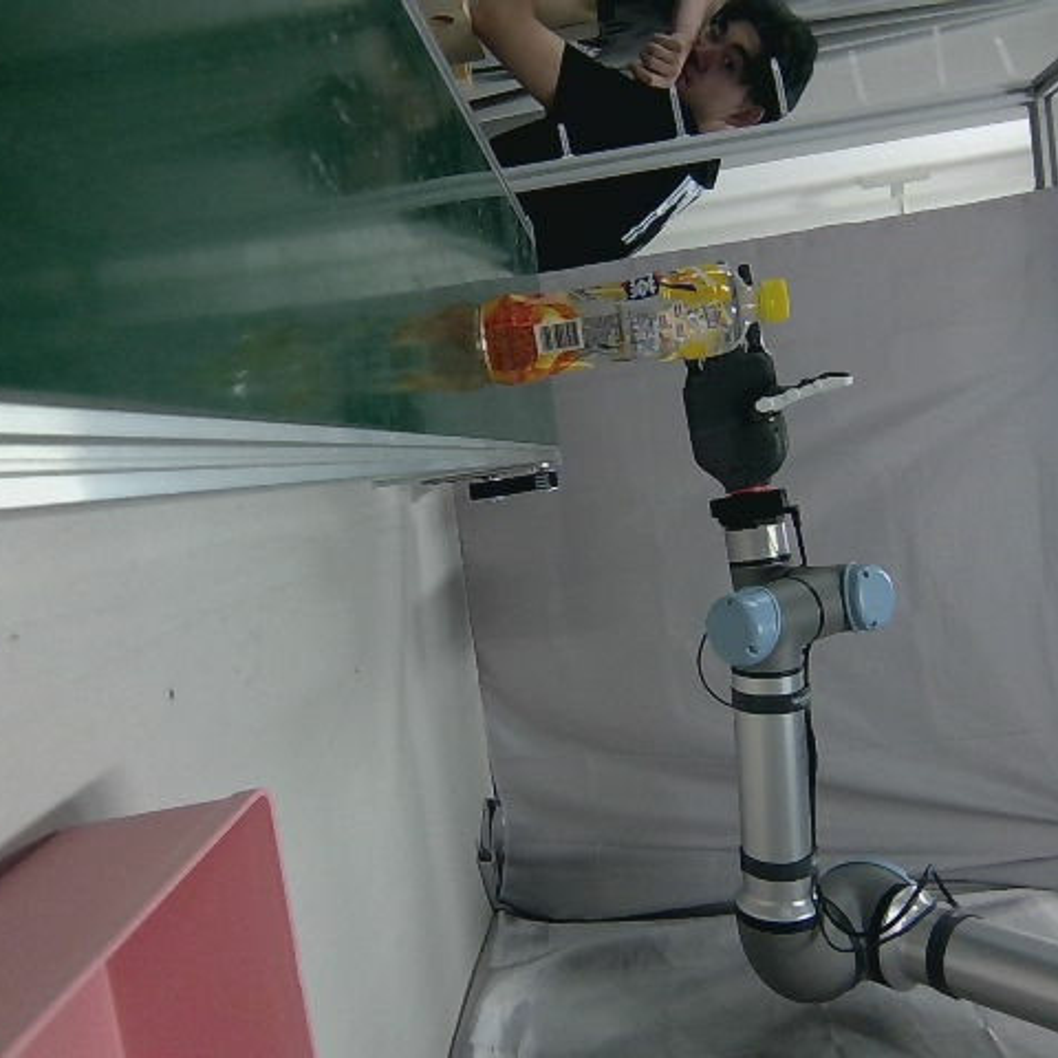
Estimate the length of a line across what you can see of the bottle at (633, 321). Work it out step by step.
Actual size: about 6.1 cm
Endpoints: (628, 280), (639, 359)
Size in pixels = sqrt((639 - 628)^2 + (359 - 280)^2) = 80 px
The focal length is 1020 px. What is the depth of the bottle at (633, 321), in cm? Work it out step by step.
Distance = focal length * actual size / size in pixels = 1020 * 6.1 / 80 = 77.8 cm
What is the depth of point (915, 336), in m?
1.472
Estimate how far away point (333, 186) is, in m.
0.395
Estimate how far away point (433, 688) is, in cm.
130.9
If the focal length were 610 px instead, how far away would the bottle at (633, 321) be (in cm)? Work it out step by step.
Distance = focal length * actual size / size in pixels = 610 * 6.1 / 80 = 46.5 cm
